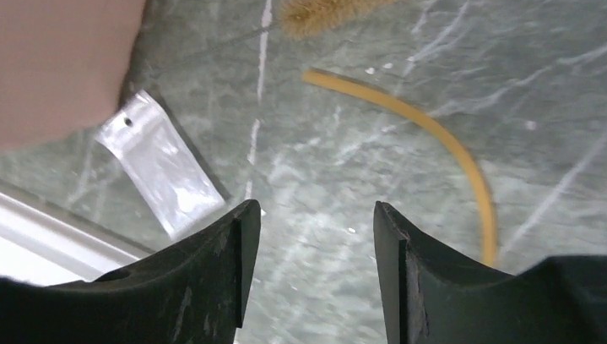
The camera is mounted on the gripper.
> Distance, the point at 6,192 to the point at 520,49, in cm?
About 40.9 cm apart.
> Estimate, in the real 3D scene, the distance from the point at 452,86 to the point at 476,138. Answer in cm.
approx 3.2 cm
> Is it more than 50 cm from the camera to the point at 6,192?
No.
> Depth estimate for the point at 476,138, please. Answer in cm.
Approximately 20.0 cm.
> Say how far the point at 36,47 is from the point at 308,69. Answer in cm.
Roughly 14.0 cm.
> What's the camera depth reading for the point at 36,47, in cm?
Roughly 19.0 cm.
> Which sits in front relative to the camera, the point at 308,69 or the point at 520,49?
The point at 520,49 sits closer.
